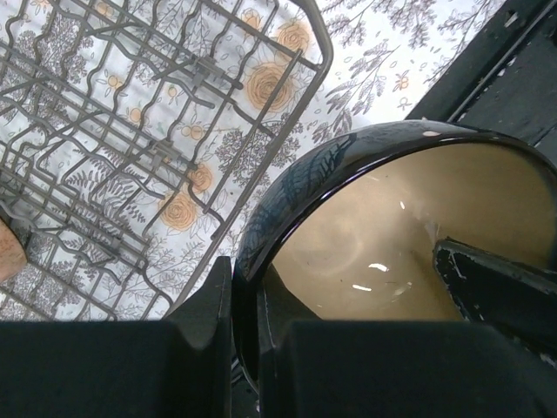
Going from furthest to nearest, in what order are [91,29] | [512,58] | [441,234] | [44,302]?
[44,302], [91,29], [512,58], [441,234]

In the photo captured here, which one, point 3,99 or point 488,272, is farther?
point 3,99

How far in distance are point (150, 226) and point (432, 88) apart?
0.290 m

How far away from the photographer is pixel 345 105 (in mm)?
326

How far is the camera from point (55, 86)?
344 millimetres

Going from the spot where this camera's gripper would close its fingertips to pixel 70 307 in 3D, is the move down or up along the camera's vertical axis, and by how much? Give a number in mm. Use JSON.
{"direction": "down", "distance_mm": 94}

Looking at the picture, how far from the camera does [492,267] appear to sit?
135 mm

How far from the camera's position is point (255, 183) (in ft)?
1.156

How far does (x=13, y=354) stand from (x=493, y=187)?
6.02 inches

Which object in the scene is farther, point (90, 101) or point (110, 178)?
point (110, 178)

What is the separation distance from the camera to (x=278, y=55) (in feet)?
1.046

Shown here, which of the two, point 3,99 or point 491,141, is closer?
point 491,141

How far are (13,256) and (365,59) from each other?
1.197 feet

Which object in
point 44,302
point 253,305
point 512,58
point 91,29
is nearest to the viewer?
point 253,305

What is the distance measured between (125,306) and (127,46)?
0.269m

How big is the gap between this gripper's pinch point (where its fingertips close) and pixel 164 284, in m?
0.276

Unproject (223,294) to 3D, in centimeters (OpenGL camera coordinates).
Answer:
(-1.5, -2.3, -9.9)

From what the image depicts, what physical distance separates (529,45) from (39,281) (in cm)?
52.0

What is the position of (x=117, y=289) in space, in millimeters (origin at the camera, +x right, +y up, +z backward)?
(-178, -89, -401)

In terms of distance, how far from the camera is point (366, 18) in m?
0.305

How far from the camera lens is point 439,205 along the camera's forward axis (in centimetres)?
16.3

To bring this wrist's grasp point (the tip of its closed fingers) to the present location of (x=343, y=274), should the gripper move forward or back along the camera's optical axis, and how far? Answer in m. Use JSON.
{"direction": "forward", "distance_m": 0.032}

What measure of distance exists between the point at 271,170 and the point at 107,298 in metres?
0.236

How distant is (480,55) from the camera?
307 millimetres

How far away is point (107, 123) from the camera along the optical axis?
343 mm

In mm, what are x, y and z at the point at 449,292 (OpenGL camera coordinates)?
(71, -34, -159)

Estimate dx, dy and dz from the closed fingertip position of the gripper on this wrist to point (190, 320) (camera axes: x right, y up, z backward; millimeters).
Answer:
(-7, -4, 68)
